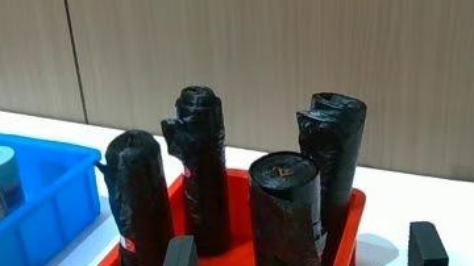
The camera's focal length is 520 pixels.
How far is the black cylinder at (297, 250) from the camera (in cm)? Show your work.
Real size ≈ 4.4 cm
Opposite edges: (255, 254), (322, 249)
Apparent size = √((322 - 255)² + (254 - 249)²) = 67 px
Distance from the camera = focal length × real size / apparent size = 520 × 4.4 / 67 = 34.1 cm
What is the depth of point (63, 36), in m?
0.717
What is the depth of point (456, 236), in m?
0.524
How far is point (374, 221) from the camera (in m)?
0.551
